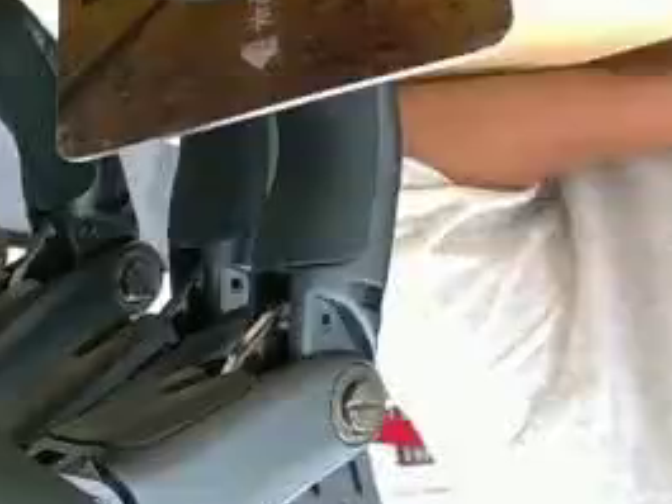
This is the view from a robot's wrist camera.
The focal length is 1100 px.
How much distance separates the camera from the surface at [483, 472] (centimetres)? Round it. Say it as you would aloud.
fifty-three centimetres

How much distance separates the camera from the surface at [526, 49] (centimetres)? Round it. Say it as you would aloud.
fifty-three centimetres

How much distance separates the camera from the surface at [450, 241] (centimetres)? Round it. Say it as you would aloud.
fifty-three centimetres

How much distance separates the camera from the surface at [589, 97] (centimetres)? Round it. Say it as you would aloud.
fifty-five centimetres

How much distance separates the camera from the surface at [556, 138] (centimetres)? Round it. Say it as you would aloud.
fifty-five centimetres

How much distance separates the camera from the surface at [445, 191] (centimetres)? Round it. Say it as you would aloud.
fifty-four centimetres

